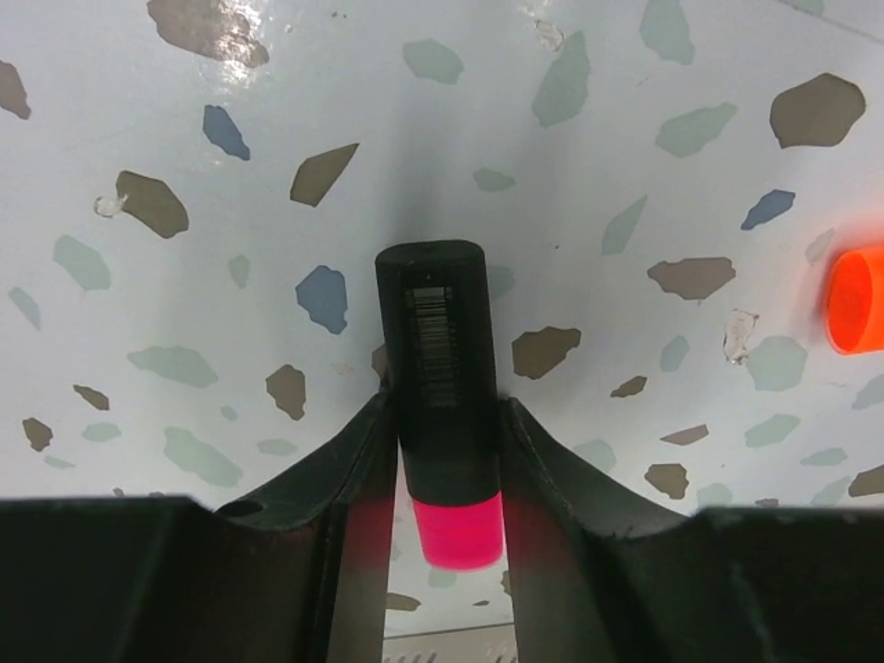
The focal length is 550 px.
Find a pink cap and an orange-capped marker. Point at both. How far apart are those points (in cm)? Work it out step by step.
Pink cap: pixel (462, 537), depth ≈ 14.7 cm
Orange-capped marker: pixel (854, 300), depth ≈ 12.3 cm
Offset in the image plane ≈ 10.9 cm
Depth offset = 14.7 - 12.3 = 2.4 cm
Total distance = √(offset in the image plane² + depth offset²) = √(10.9² + 2.4²) = 11.2 cm
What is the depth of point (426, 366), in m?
0.125
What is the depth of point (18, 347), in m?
0.137
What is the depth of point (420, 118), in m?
0.108
